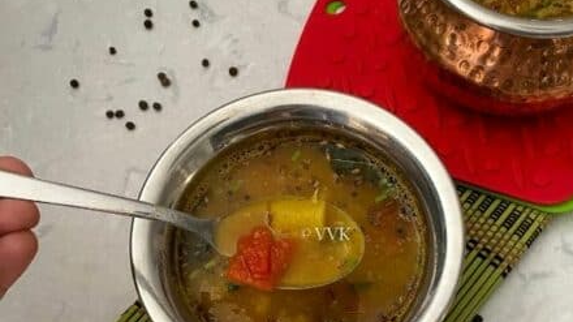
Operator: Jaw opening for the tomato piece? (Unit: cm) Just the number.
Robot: 2.4
